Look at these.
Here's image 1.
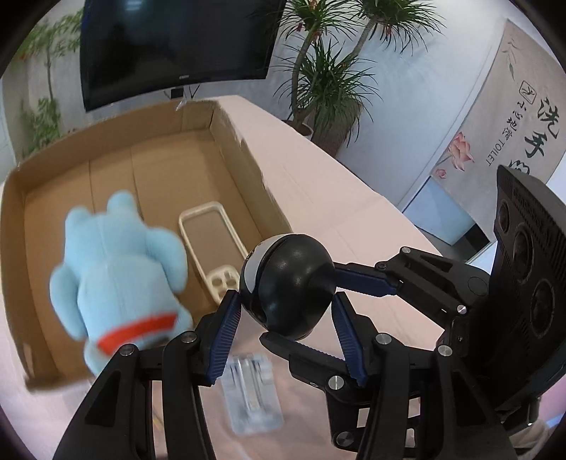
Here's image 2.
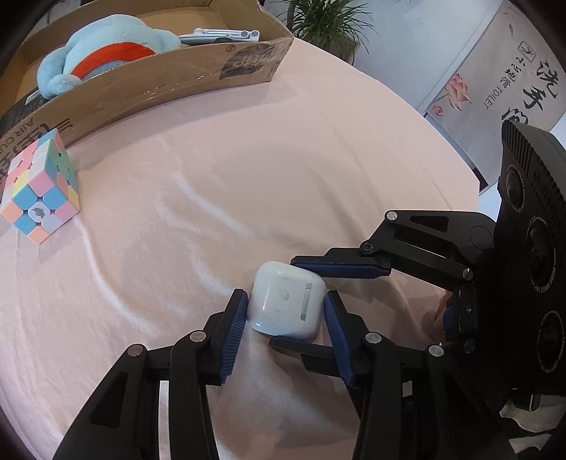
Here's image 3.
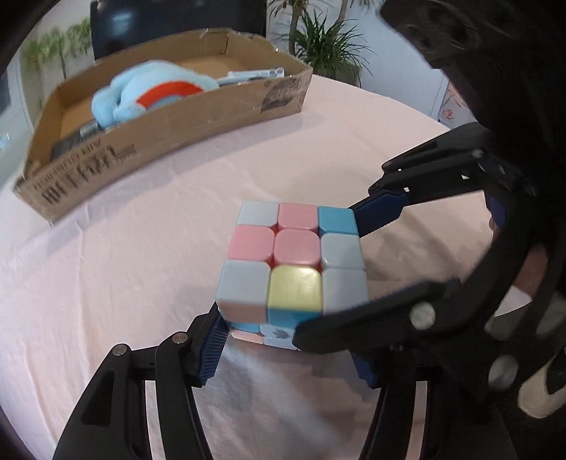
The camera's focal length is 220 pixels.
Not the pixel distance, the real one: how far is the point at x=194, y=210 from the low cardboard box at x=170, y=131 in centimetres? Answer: about 11.2 cm
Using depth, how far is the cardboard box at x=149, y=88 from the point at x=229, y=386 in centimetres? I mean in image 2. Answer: about 24.9 cm
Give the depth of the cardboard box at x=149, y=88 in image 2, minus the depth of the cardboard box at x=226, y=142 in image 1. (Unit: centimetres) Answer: -19.6 cm
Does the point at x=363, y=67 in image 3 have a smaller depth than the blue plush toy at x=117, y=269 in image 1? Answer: no
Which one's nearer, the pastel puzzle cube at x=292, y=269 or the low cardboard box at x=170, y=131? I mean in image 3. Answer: the pastel puzzle cube
